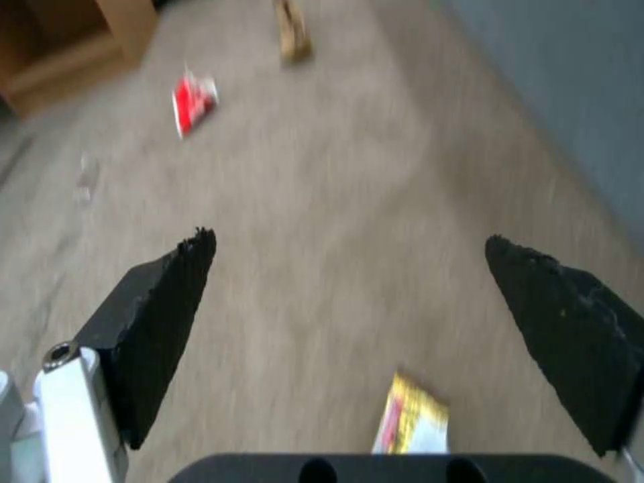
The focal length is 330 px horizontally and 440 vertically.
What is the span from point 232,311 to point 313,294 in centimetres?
11.1

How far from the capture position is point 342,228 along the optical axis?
45.9cm

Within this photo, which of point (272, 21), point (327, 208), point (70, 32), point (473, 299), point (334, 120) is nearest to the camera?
point (473, 299)

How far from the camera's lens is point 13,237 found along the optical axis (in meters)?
0.660

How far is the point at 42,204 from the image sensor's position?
27.40 inches

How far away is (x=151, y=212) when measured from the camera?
23.12 inches

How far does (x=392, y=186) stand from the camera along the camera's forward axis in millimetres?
476

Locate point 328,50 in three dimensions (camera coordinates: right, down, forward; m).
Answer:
(0.011, -0.322, 0.735)

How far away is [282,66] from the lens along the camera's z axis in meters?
0.751

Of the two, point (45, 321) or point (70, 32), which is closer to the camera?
point (45, 321)

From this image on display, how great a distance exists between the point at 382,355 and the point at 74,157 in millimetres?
812

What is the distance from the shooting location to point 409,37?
682 millimetres

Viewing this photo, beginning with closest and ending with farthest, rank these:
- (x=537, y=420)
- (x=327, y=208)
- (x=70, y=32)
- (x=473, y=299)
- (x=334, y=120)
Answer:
1. (x=537, y=420)
2. (x=473, y=299)
3. (x=327, y=208)
4. (x=334, y=120)
5. (x=70, y=32)

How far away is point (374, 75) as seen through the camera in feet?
2.096

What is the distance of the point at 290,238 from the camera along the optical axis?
0.474 m

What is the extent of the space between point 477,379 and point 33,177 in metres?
0.975

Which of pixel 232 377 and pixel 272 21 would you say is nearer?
pixel 232 377

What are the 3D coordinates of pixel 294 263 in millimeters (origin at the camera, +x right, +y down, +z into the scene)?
(-39, 22, 448)

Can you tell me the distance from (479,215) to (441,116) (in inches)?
6.76

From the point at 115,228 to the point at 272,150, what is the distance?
0.995 ft

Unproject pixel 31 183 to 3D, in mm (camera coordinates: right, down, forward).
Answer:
(-683, -102, 759)

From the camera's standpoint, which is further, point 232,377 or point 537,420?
point 232,377

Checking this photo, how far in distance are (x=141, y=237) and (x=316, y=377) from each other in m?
0.381
